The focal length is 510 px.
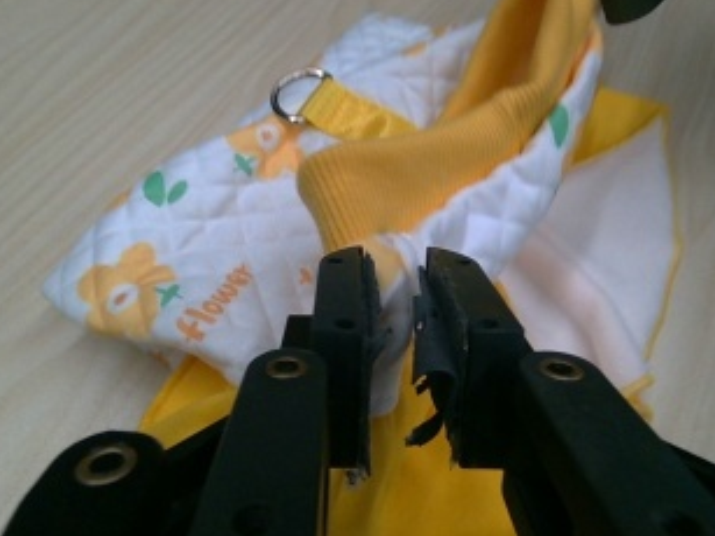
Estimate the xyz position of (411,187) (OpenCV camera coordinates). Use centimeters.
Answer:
(1.3, -2.0, 12.7)

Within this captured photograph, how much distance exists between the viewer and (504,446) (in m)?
0.080

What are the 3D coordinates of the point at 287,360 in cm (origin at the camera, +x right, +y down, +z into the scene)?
(-1.0, 1.3, 7.2)

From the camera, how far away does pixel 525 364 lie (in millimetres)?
73

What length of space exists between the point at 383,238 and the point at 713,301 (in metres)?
0.162

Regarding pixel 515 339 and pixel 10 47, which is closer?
pixel 515 339

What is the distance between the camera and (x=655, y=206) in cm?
22.8

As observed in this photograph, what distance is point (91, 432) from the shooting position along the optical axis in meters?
0.152

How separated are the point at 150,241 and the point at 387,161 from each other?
78mm

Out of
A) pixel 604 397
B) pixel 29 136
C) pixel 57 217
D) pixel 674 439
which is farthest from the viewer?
pixel 29 136

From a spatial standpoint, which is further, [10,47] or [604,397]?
[10,47]

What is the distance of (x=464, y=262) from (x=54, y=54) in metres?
0.243

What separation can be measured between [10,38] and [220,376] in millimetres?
215

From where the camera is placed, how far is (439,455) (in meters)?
0.154

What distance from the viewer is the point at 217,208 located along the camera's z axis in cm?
15.8

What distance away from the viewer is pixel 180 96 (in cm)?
23.6

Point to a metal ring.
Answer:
[296, 92]

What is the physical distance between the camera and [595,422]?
6.1 centimetres
